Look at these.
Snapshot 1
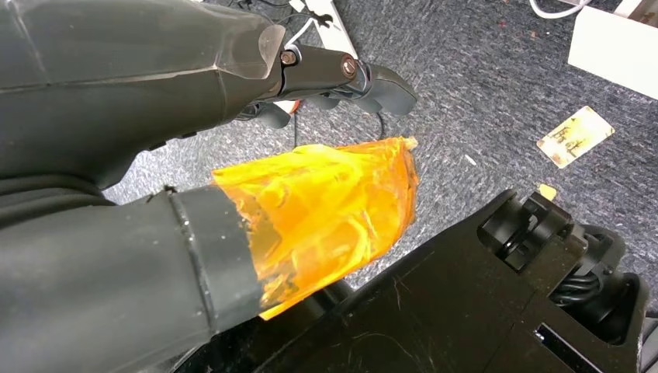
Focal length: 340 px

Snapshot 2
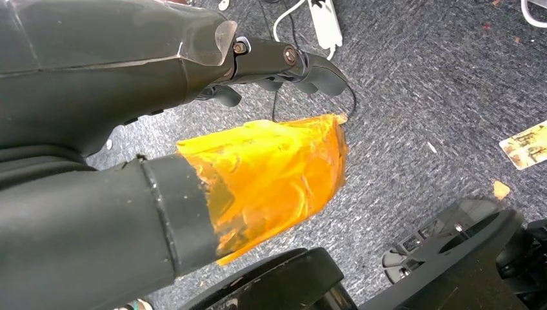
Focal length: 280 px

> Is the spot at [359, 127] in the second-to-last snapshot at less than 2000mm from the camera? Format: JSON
{"value": true}
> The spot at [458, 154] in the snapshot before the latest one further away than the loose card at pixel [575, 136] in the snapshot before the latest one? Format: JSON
{"value": true}
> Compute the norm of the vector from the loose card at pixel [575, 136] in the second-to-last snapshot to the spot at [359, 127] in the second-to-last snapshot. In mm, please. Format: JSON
{"value_mm": 354}
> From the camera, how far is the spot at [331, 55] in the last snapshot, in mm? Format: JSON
{"value_mm": 631}
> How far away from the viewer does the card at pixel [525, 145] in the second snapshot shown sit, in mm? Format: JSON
{"value_mm": 425}
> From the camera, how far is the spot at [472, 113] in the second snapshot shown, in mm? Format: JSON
{"value_mm": 469}
